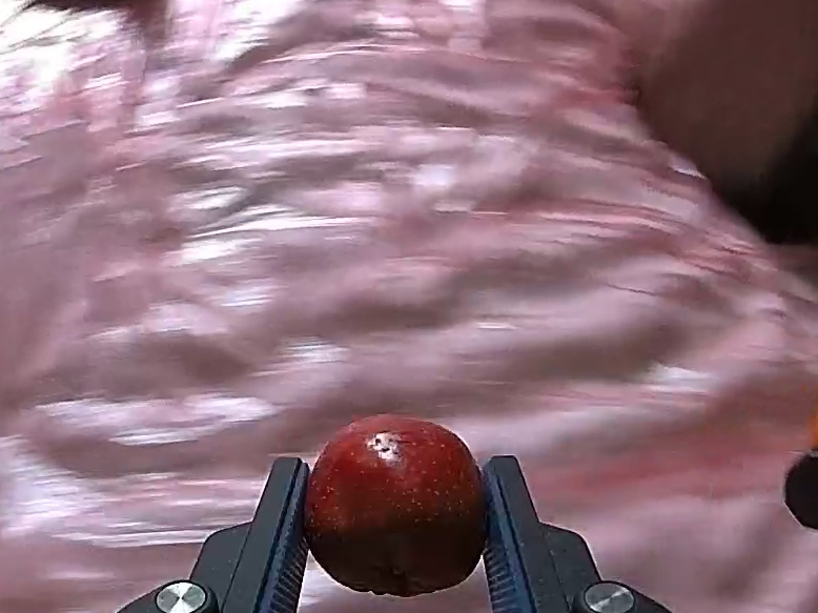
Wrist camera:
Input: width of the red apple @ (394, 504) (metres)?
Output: 0.030 m
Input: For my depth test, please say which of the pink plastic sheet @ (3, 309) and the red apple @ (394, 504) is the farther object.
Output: the pink plastic sheet
